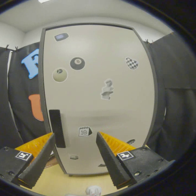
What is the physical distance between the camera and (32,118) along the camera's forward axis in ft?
2.437

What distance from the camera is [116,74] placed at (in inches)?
9.76

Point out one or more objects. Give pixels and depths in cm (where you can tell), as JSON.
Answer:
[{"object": "light wooden floor", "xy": [60, 182]}, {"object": "tall pale-grey shoe cabinet door", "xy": [98, 103], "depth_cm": 25.0}]

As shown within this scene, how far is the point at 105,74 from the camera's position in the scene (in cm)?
24.3

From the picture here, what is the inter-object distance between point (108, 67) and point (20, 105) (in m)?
1.007

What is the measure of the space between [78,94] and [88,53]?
0.140 metres

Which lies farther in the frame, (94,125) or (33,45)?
(33,45)

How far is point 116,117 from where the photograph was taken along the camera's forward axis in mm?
265

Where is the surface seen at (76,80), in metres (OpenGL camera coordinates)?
(-0.057, 0.055, -0.233)

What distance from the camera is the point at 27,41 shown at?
842mm

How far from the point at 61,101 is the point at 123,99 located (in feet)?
0.593

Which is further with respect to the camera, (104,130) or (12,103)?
(12,103)

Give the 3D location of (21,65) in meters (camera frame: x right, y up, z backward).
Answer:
(-0.956, 0.523, -0.774)

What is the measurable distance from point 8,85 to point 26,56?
51.5cm

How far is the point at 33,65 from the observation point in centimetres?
79.5

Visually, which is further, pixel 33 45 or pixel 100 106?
pixel 33 45

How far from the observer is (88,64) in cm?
23.2

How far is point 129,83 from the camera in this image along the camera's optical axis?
0.257 metres
